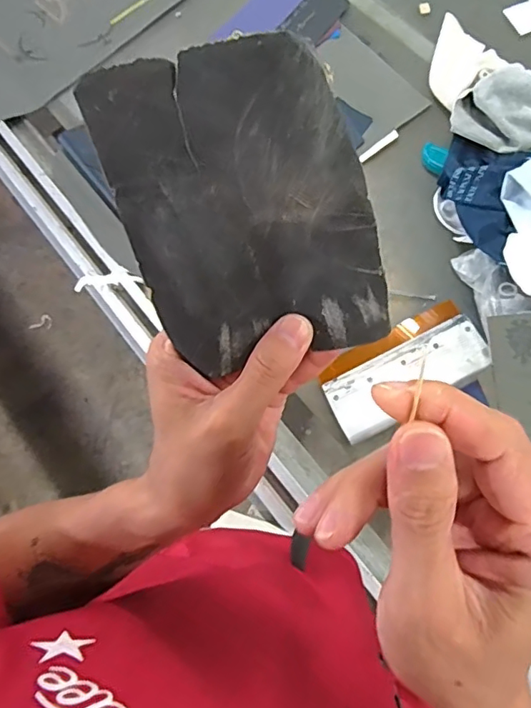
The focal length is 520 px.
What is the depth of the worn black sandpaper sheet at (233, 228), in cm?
23.7
